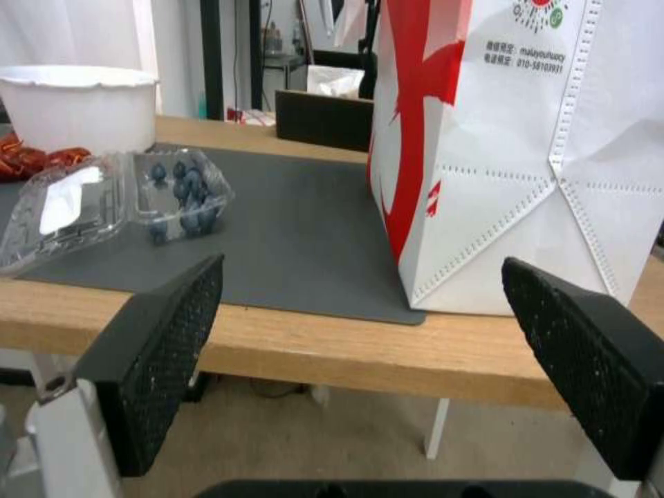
The estimated depth of the takeout bag located at (x=511, y=144) from the camera is 0.240 meters.
Between the spot at pixel (x=409, y=353) and the takeout container located at (x=181, y=195), the one that lies farther from the camera is the takeout container located at (x=181, y=195).
Of the spot at pixel (x=530, y=193) and the spot at pixel (x=385, y=407), the camera is farther from the spot at pixel (x=385, y=407).
The camera sees the spot at pixel (x=609, y=71) at a depth of 0.226 meters.
The scene depth at the spot at pixel (x=248, y=471) is 1.017 meters.
Looking at the spot at pixel (x=15, y=109) and the spot at pixel (x=487, y=300), the camera sits closer to the spot at pixel (x=487, y=300).
